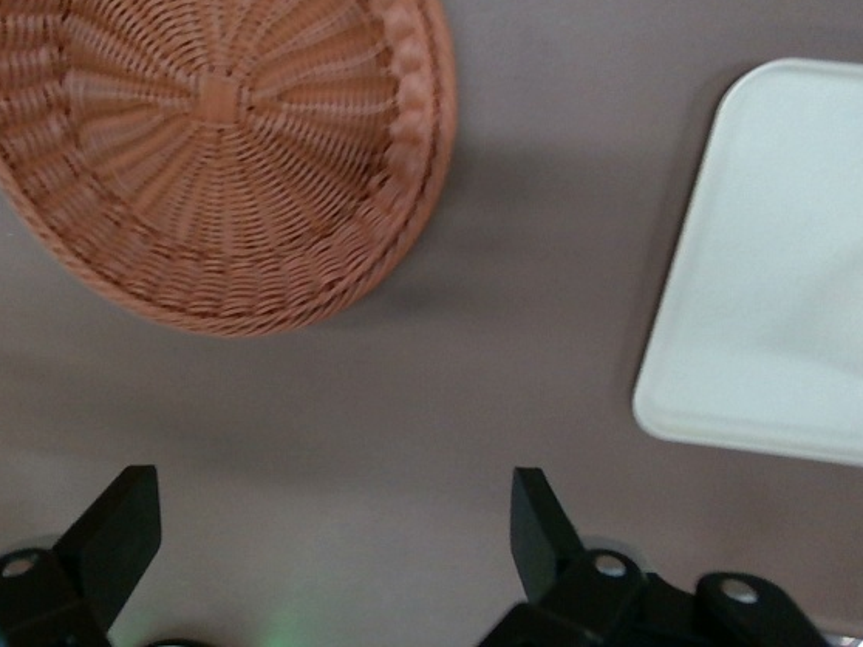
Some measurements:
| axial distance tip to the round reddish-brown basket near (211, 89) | 24.9 cm |
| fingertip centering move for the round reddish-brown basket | 9.8 cm to the left, 13.9 cm up |
